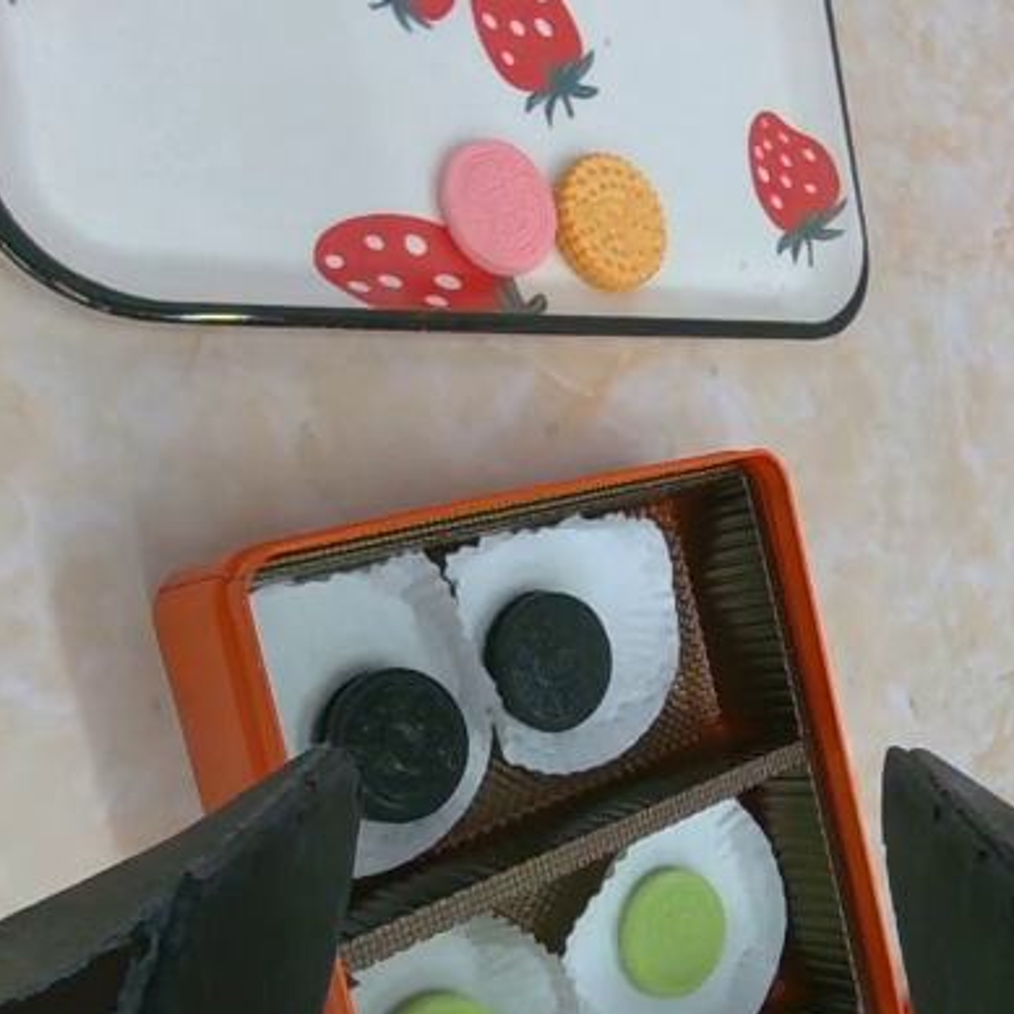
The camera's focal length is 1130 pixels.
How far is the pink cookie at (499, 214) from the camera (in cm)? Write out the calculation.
Physical span ≈ 4.7 cm
Endpoints: (499, 142), (499, 275)
Span in the image = 275 − 142 = 133 px
Depth = focal length × physical span / span in the image = 1130 × 4.7 / 133 = 39.9 cm
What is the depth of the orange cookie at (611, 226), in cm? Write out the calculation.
Physical span ≈ 5.0 cm
Endpoints: (607, 154), (615, 289)
Span in the image = √((615 − 607)² + (289 − 154)²) = 135 px
Depth = focal length × physical span / span in the image = 1130 × 5.0 / 135 = 41.9 cm
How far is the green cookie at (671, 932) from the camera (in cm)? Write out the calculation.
Physical span ≈ 4.4 cm
Endpoints: (671, 869), (671, 997)
Span in the image = 997 − 869 = 128 px
Depth = focal length × physical span / span in the image = 1130 × 4.4 / 128 = 38.8 cm
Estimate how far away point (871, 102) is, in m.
0.531
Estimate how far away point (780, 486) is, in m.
0.387
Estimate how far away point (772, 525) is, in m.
0.393
